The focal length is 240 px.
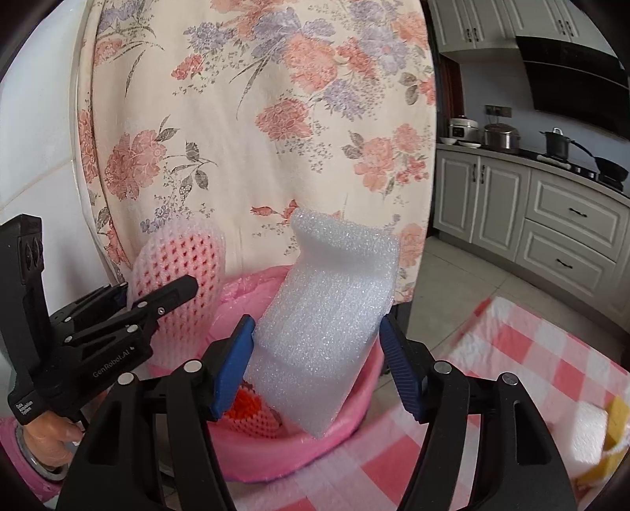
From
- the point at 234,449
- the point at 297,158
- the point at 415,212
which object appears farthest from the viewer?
the point at 415,212

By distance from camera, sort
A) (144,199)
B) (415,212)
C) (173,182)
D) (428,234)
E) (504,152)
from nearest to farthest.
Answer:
(144,199) < (173,182) < (415,212) < (504,152) < (428,234)

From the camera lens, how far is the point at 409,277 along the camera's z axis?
0.61 meters

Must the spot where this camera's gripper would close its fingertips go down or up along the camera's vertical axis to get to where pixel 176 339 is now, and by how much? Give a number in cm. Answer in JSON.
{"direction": "down", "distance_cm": 2.3}

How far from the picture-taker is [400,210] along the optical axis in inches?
20.26

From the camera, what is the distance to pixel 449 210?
1.63m

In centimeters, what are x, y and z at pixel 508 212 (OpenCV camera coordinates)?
(123.3, -30.7, 117.7)

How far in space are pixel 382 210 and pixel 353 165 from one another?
12.1 centimetres

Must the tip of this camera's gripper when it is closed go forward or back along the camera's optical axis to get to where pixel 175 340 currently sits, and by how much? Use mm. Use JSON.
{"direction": "forward", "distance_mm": 22}

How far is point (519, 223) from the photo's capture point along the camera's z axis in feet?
3.70

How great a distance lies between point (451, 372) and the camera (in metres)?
0.07

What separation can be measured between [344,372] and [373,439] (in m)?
0.15

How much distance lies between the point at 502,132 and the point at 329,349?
1.82 metres

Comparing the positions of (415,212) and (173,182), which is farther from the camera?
(415,212)

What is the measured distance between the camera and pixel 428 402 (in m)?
0.06

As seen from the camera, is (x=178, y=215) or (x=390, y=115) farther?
(x=390, y=115)

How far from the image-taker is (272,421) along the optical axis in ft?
0.73

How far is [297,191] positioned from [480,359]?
365mm

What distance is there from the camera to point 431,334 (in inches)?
41.34

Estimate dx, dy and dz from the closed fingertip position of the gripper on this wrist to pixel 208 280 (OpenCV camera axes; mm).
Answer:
(-87, -20, 50)

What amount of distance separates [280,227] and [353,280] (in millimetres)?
312

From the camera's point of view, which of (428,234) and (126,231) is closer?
(126,231)

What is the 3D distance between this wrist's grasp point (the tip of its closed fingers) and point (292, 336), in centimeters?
2.9

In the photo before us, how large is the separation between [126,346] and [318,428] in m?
0.11

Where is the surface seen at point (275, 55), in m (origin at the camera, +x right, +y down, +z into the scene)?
(-0.062, -0.311, 0.267)

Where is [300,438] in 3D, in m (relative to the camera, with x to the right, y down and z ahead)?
(-0.011, 0.118, 0.128)

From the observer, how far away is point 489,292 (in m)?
1.21
